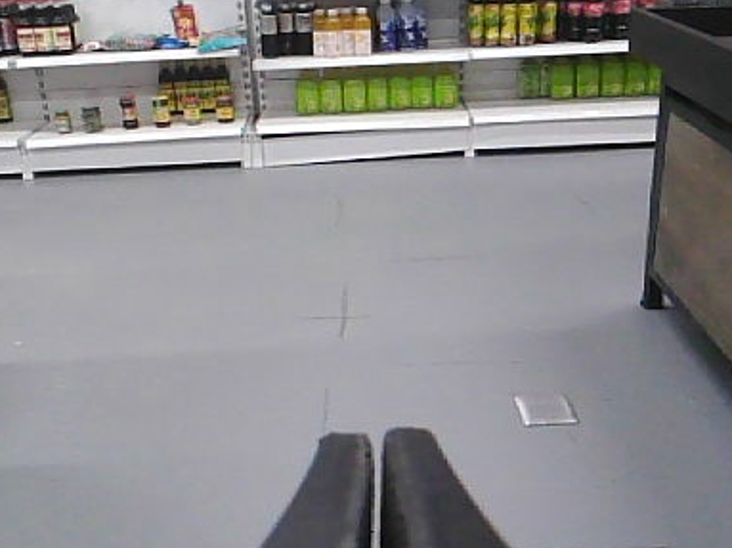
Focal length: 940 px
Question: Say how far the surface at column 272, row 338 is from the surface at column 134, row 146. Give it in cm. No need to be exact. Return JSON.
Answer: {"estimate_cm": 178}

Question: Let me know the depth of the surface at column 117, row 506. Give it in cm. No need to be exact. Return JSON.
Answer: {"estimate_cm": 174}

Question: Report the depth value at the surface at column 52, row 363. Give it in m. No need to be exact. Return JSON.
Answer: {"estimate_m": 2.31}

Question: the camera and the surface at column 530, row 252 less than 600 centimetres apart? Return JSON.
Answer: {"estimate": true}

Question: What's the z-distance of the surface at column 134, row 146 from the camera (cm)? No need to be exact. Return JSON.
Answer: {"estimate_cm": 387}

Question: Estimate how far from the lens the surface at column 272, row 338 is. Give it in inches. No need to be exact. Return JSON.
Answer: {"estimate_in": 94}

